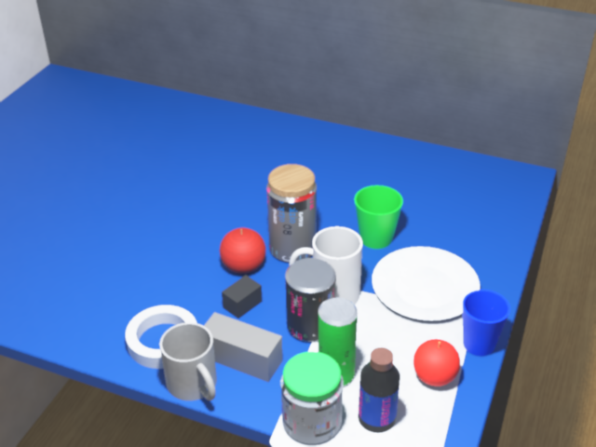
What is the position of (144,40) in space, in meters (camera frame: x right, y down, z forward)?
(-0.329, -0.393, 1.798)

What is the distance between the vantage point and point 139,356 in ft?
4.006

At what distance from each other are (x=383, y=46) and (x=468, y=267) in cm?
47.9

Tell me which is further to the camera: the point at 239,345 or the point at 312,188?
the point at 312,188

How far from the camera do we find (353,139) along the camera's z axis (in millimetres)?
1691

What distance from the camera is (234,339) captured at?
3.931 feet

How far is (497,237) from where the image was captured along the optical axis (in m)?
1.449

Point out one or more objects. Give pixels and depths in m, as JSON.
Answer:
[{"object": "block", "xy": [245, 346], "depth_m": 1.187}, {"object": "mug", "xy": [193, 372], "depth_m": 1.144}]

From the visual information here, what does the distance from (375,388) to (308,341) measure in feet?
0.661

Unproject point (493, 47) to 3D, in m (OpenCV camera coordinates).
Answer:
(0.350, -0.317, 1.504)

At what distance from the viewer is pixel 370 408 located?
3.625 ft

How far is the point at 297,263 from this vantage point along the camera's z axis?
1.237m

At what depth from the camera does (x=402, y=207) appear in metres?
1.518

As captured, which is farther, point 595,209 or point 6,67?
point 595,209

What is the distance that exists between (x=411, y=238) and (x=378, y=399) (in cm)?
42.4

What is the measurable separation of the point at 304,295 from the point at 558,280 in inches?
65.93

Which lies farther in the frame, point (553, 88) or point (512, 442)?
point (512, 442)

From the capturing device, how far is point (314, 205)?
134.8cm
